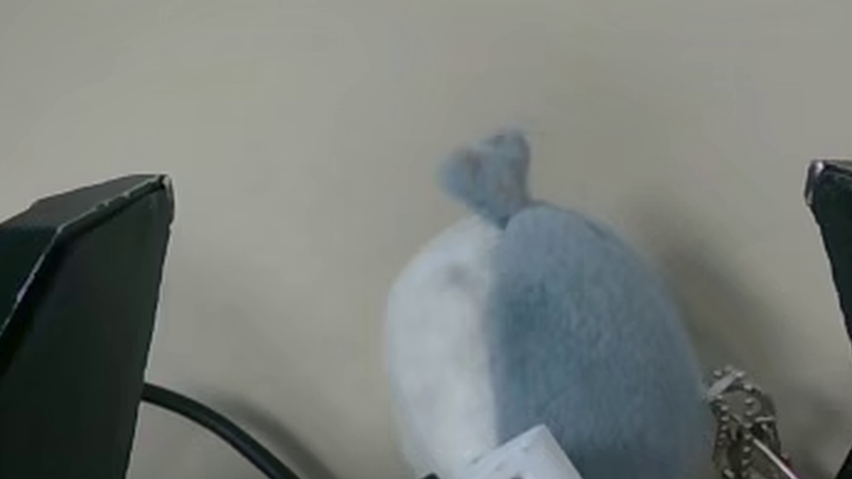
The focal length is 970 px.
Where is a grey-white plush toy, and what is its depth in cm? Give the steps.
Pixel: (548, 352)
Edges: (398, 273), (705, 400)
Span in pixels = √((705 − 398)² + (400 − 273)²) = 332 px
Actual span ≈ 6.9 cm
Distance from the camera = focal length × actual span / span in pixels = 970 × 6.9 / 332 = 20.2 cm
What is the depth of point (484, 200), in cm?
20.6
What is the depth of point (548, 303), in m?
0.191
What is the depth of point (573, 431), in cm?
18.1
